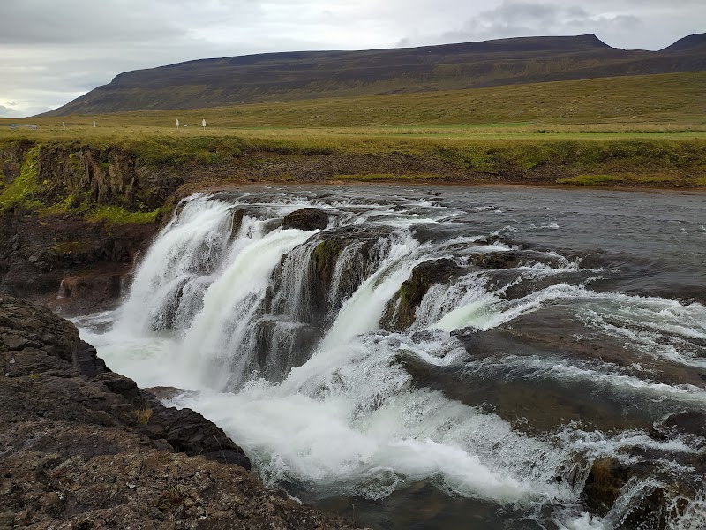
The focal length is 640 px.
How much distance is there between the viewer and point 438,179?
4134 centimetres

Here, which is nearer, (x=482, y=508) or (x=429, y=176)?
(x=482, y=508)

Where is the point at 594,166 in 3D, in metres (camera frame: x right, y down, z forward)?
(15.84, -6.46, 41.81)

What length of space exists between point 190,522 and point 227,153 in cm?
4061

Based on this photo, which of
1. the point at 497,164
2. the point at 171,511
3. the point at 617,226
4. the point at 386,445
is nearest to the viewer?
the point at 171,511

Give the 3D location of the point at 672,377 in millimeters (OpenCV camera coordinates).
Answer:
(5316, 1870, 10586)

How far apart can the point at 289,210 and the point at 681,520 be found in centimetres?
2189

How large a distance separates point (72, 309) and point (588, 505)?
96.9 feet

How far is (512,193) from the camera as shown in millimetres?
35344

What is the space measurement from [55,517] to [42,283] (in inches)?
1249

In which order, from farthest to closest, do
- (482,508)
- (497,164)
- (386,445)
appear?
(497,164) > (386,445) > (482,508)

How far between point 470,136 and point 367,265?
3828cm

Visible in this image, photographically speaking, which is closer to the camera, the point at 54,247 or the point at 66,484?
the point at 66,484

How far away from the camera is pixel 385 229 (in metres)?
21.9

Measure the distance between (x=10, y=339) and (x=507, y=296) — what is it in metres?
11.0

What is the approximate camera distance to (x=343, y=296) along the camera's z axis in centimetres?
2016

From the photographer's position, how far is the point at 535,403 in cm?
1058

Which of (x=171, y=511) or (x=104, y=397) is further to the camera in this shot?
(x=104, y=397)

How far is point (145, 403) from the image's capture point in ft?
43.2

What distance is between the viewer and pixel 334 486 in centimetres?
1059

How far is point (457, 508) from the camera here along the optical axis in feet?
30.5

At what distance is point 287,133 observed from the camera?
56.5 m

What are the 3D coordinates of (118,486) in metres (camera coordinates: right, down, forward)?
(-2.84, 2.68, 7.71)
